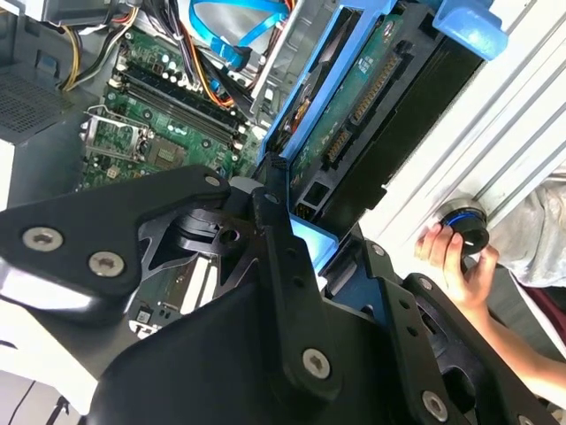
closer: the point at <102, 236> or the point at <358, 53> = point at <102, 236>
the point at <302, 212> or the point at <240, 151> farther away = point at <240, 151>
range the point at <265, 311> to the point at <102, 236> (centimetres) = 3.7
